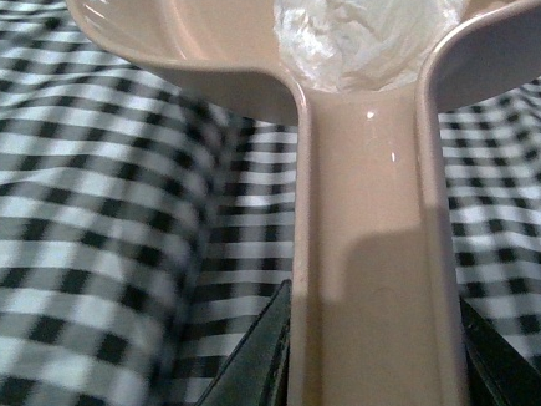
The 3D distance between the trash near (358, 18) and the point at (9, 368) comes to 14.3cm.
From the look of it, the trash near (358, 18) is 13.5cm from the camera.
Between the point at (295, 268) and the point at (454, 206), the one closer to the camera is the point at (295, 268).
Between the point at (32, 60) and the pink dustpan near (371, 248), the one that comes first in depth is the pink dustpan near (371, 248).
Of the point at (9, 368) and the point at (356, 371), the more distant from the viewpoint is the point at (9, 368).
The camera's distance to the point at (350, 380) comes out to 7.9cm.
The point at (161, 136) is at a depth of 24.3cm.
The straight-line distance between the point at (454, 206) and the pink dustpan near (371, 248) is 21.3cm.
